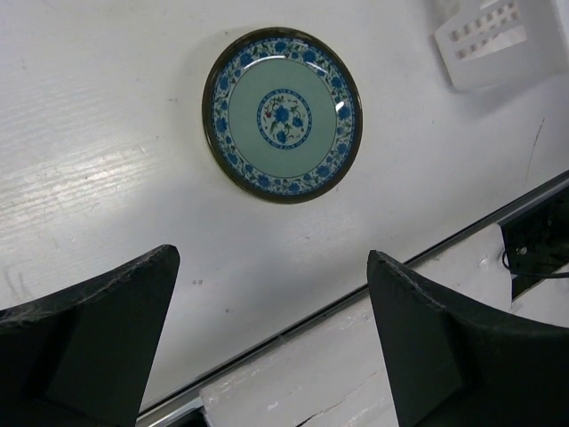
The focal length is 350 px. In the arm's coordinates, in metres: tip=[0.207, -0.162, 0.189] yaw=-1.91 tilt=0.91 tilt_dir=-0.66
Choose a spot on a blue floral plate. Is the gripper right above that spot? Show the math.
Blue floral plate: pixel (282, 115)
Going straight down, the gripper lands at: (204, 228)
Gap right in the picture ≈ 0.066 m
Gap up in the picture ≈ 0.102 m
Picture right, in the arm's axes = (cos(yaw), sin(yaw)) = (cos(-1.91), sin(-1.91)) = (-0.333, -0.943)
Picture up, in the arm's axes = (-sin(yaw), cos(yaw)) = (0.943, -0.333)
Move = gap right · picture right + gap up · picture up = 0.066 · (-0.333, -0.943) + 0.102 · (0.943, -0.333) = (0.074, -0.096) m
Target = tip + move = (0.207, -0.162) + (0.074, -0.096) = (0.281, -0.258) m
Distance to move = √(0.074² + (-0.096)²) = 0.121 m
Lined up (within 0.02 m)? 0.121 ≥ 0.02, so no
